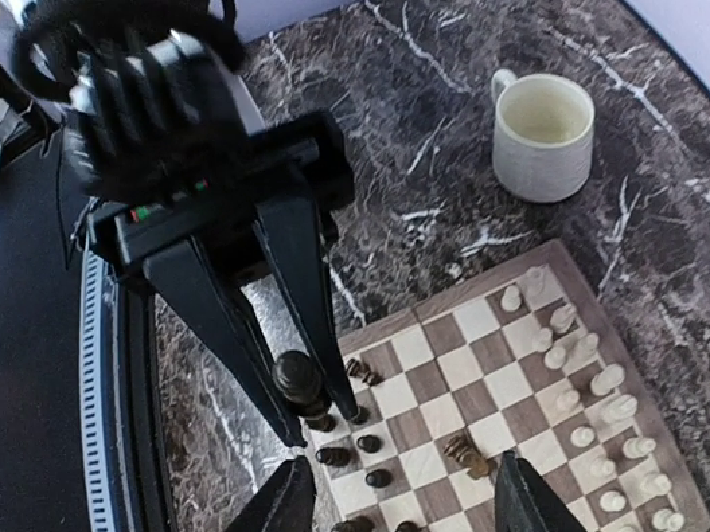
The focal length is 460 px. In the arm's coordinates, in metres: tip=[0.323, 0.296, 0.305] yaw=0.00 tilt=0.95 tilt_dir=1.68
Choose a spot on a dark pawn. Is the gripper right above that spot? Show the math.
Dark pawn: at (378, 478)
Where the gripper would land: (454, 478)
Offset right in the picture ≈ -0.057 m
Offset up in the picture ≈ 0.000 m
Picture right, in the arm's axes = (cos(yaw), sin(yaw)) = (cos(0.00), sin(0.00)) = (1.000, 0.000)
Picture up, in the arm's axes = (-sin(yaw), cos(yaw)) = (0.000, 1.000)
Move = offset right * picture right + offset up * picture up = -0.057 * (1.000, 0.000) + 0.000 * (0.000, 1.000) = (-0.057, 0.000) m
New position = tip + move = (0.323, 0.296) + (-0.057, 0.000) = (0.266, 0.296) m
Length of the move = sqrt((-0.057)^2 + 0.000^2) = 0.057 m
Lined up (within 0.02 m)? 0.057 >= 0.02, so no
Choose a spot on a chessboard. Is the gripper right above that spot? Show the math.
Chessboard: at (459, 364)
Where the gripper would land: (454, 478)
Offset right in the picture ≈ 0.006 m
Offset up in the picture ≈ 0.092 m
Picture right, in the arm's axes = (cos(yaw), sin(yaw)) = (cos(0.00), sin(0.00)) = (1.000, 0.000)
Picture up, in the arm's axes = (-sin(yaw), cos(yaw)) = (0.000, 1.000)
Move = offset right * picture right + offset up * picture up = 0.006 * (1.000, 0.000) + 0.092 * (0.000, 1.000) = (0.006, 0.092) m
New position = tip + move = (0.323, 0.296) + (0.006, 0.092) = (0.329, 0.388) m
Length of the move = sqrt(0.006^2 + 0.092^2) = 0.092 m
Lined up (within 0.02 m)? 0.092 >= 0.02, so no
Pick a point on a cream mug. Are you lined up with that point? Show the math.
Cream mug: at (545, 112)
Where the gripper would land: (454, 478)
Offset right in the picture ≈ 0.110 m
Offset up in the picture ≈ 0.333 m
Picture right, in the arm's axes = (cos(yaw), sin(yaw)) = (cos(0.00), sin(0.00)) = (1.000, 0.000)
Picture up, in the arm's axes = (-sin(yaw), cos(yaw)) = (0.000, 1.000)
Move = offset right * picture right + offset up * picture up = 0.110 * (1.000, 0.000) + 0.333 * (0.000, 1.000) = (0.110, 0.333) m
New position = tip + move = (0.323, 0.296) + (0.110, 0.333) = (0.433, 0.629) m
Length of the move = sqrt(0.110^2 + 0.333^2) = 0.351 m
Lined up (within 0.02 m)? 0.351 >= 0.02, so no
